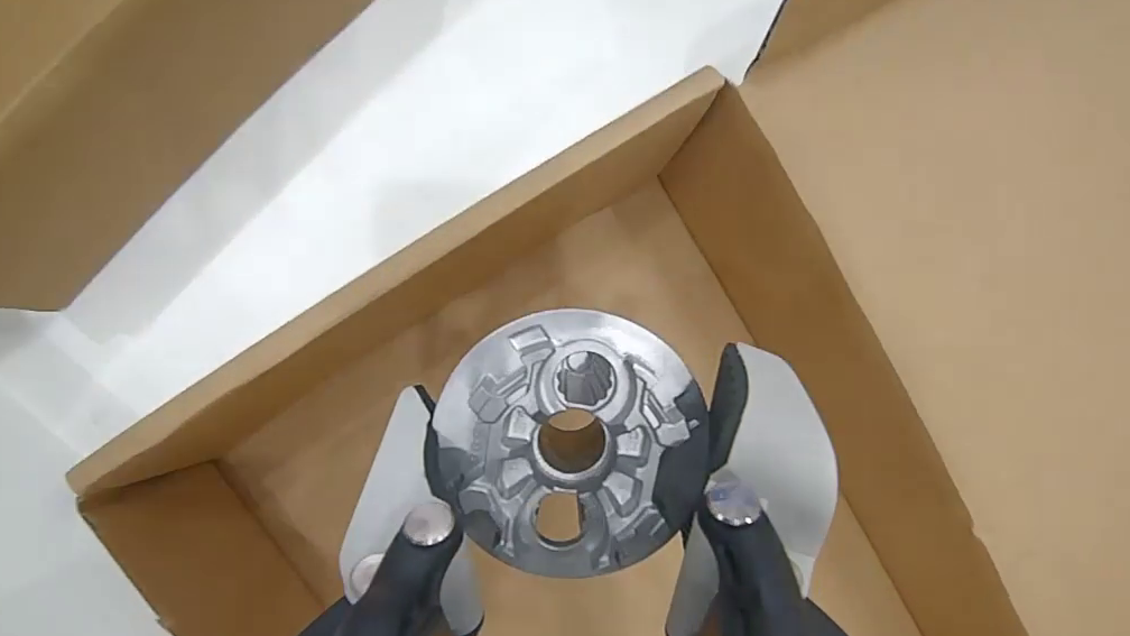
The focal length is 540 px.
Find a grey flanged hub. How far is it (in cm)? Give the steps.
Pixel: (567, 458)
Endpoints: (558, 576), (580, 310)
Apparent size = √((580 − 558)² + (576 − 310)²) = 267 px
Actual size ≈ 5.8 cm
Depth = focal length × actual size / apparent size = 540 × 5.8 / 267 = 11.7 cm
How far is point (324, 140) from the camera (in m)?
0.20
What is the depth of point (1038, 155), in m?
0.15
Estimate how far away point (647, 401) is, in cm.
11.3
